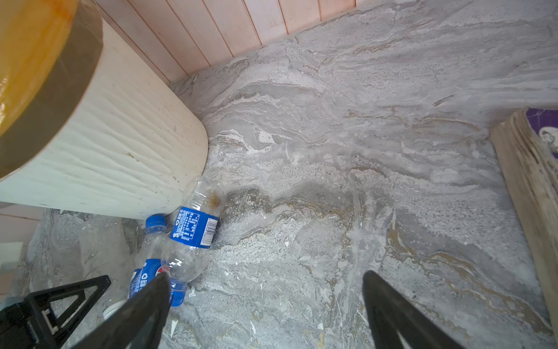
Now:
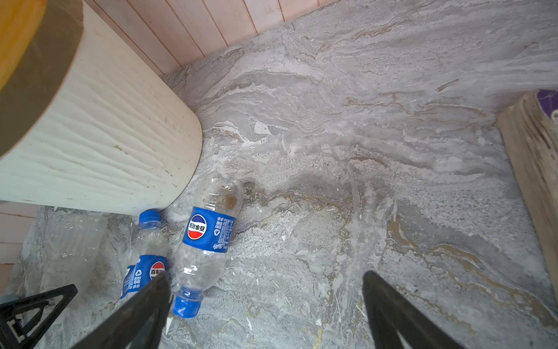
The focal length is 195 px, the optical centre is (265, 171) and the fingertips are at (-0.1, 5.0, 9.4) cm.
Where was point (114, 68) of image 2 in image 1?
[129, 81]
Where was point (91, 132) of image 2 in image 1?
[107, 141]
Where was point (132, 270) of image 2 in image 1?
[138, 273]
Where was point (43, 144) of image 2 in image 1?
[63, 152]
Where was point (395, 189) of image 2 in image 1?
[395, 199]
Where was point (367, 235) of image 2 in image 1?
[367, 242]
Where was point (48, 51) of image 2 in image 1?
[72, 66]
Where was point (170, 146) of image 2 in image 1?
[178, 153]
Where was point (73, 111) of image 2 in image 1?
[91, 122]
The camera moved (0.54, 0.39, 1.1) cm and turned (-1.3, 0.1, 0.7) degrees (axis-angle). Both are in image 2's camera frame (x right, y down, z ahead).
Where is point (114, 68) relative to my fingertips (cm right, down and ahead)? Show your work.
Match in image 1: (129, 81)
Lens distortion: small
Corrected for the turn = (129, 81) rotated by (1.3, -0.1, -0.7) degrees = (126, 77)
Shift in x = 126 - 114 = 12 px
Pixels from centre = 126 - 265 = -139 px
Depth = (focal length × move right - pixels from centre × move ahead) / shift = (195 × 0.54 - (-139) × 1.1) / 12 = (105.3 - (-152.9)) / 12 = 258.2 / 12 = 21.5 cm
Right of the camera ≈ -16.6 cm
Down from the camera ≈ -10.7 cm
From the fingertips = (right, down, depth) - fingertips = (-16.6, -10.7, 21.5) - (-0.1, 5.0, 9.4) = (-16.5, -15.7, 12.1) cm
Between the fingers? no
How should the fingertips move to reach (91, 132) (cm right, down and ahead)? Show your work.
Match in image 1: (107, 141)
Lens distortion: small
Corrected for the turn = (107, 141) rotated by (1.3, -0.1, -0.7) degrees = (105, 138)
Shift in x = 105 - 91 = 14 px
Pixels from centre = 105 - 265 = -160 px
Depth = (focal length × move right - pixels from centre × move ahead) / shift = (195 × 0.54 - (-160) × 1.1) / 14 = (105.3 - (-176)) / 14 = 281.3 / 14 = 20.1 cm
Right of the camera ≈ -17.9 cm
Down from the camera ≈ -3.8 cm
From the fingertips = (right, down, depth) - fingertips = (-17.9, -3.8, 20.1) - (-0.1, 5.0, 9.4) = (-17.8, -8.8, 10.7) cm
Between the fingers? no
